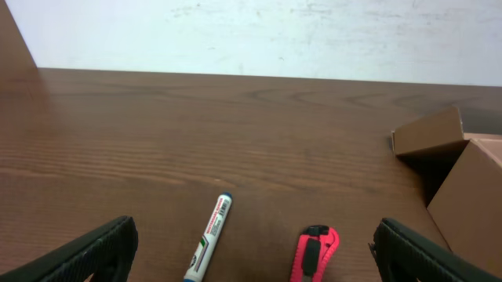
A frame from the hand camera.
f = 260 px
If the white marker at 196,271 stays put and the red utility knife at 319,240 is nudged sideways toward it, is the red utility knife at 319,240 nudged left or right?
left
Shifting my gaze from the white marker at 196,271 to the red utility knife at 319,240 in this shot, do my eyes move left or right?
right
